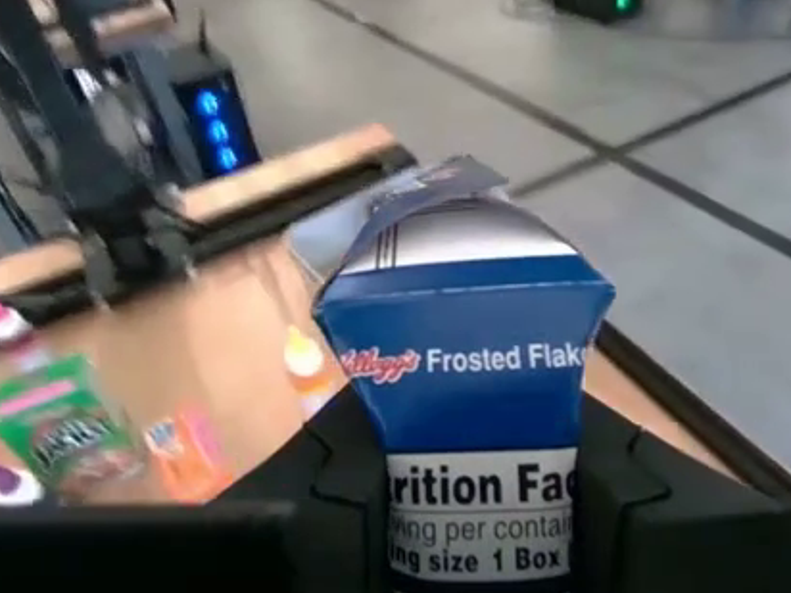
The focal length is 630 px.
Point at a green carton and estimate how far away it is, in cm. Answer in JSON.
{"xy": [58, 423], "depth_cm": 47.4}
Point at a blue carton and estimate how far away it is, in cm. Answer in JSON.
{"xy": [463, 302], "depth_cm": 7.3}
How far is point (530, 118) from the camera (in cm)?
272.2
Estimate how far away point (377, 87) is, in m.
3.20
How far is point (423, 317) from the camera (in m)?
0.07
